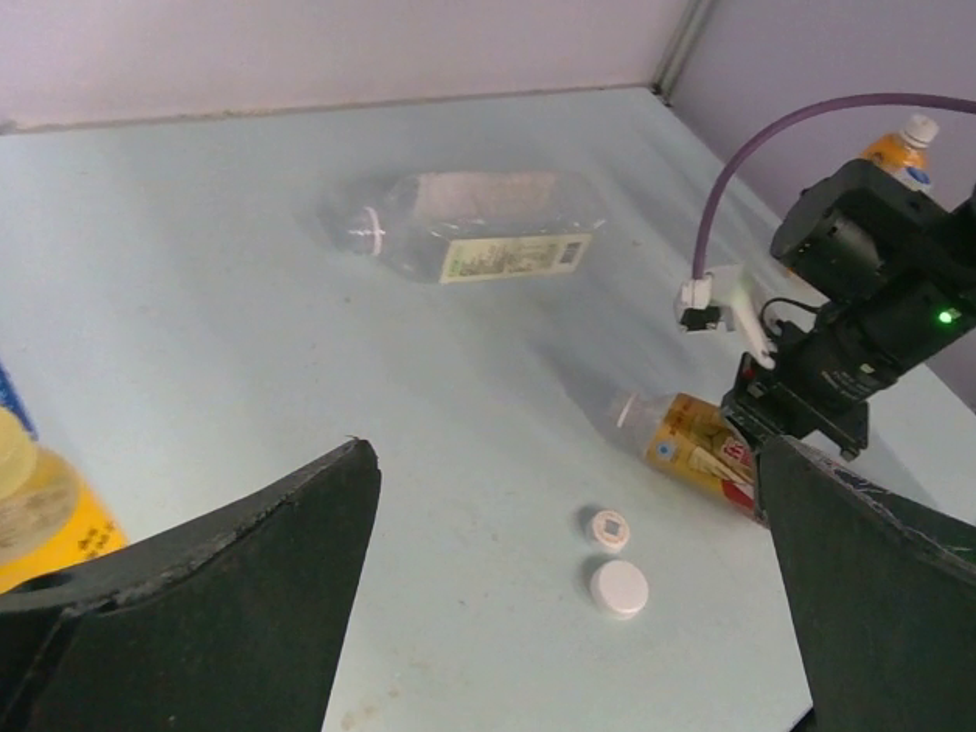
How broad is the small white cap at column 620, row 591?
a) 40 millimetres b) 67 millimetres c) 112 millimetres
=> a)
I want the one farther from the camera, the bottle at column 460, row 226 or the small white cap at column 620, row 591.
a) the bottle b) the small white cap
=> a)
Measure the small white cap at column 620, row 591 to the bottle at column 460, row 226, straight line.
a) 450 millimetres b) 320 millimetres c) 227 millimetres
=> b)
